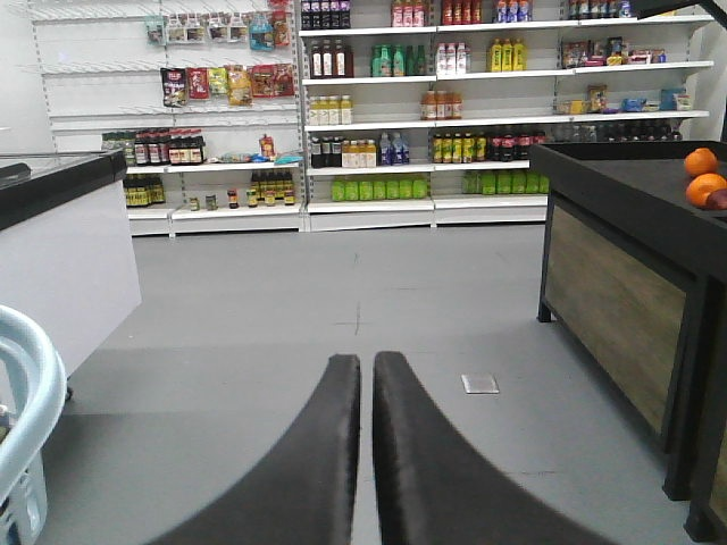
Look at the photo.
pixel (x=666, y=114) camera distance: 3.747 meters
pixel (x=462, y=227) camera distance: 3.907 meters
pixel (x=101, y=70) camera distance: 3.972 meters
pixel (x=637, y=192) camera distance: 1.347 meters
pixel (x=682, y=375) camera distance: 1.321 meters
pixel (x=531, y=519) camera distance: 0.063 meters
